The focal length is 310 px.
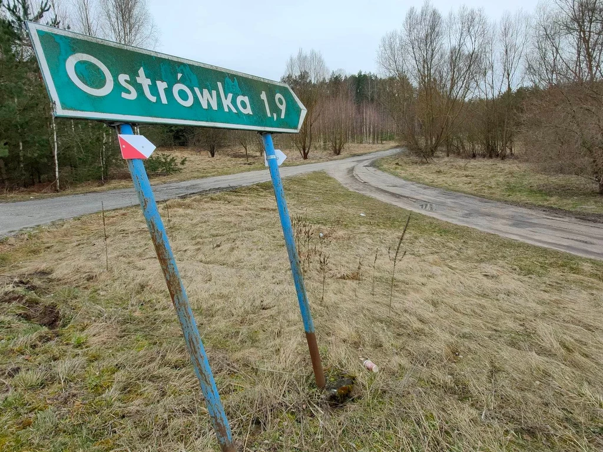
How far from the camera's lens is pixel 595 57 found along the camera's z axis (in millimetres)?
12320

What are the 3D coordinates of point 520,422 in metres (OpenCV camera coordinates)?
(1.24, 1.11, 1.78)

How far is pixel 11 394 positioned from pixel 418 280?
4374 mm

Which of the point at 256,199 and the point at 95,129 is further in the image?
the point at 95,129

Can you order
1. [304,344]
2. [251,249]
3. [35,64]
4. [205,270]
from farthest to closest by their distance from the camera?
[35,64] > [251,249] > [205,270] > [304,344]

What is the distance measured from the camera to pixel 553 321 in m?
3.33

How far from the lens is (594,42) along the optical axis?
41.3ft

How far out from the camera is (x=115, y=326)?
9.21 ft

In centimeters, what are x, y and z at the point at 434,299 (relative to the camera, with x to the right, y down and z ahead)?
(163, 90, 383)

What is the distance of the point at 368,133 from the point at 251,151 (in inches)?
1010

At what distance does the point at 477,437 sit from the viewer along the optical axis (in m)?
1.65

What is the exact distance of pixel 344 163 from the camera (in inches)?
1023

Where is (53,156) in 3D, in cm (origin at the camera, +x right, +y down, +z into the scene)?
(-1143, -320, 1445)

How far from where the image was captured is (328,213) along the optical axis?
9.59 metres

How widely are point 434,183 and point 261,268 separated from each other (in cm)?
1402

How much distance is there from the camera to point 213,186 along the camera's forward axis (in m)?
13.0

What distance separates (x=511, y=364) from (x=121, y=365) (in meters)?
2.87

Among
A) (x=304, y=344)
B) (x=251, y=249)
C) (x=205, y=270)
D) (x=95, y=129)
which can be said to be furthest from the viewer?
(x=95, y=129)

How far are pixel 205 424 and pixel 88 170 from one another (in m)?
17.1

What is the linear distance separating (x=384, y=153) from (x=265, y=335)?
3388 centimetres

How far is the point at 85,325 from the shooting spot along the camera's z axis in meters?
2.76

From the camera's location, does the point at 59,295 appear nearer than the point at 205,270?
Yes

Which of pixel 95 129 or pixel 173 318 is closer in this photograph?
pixel 173 318
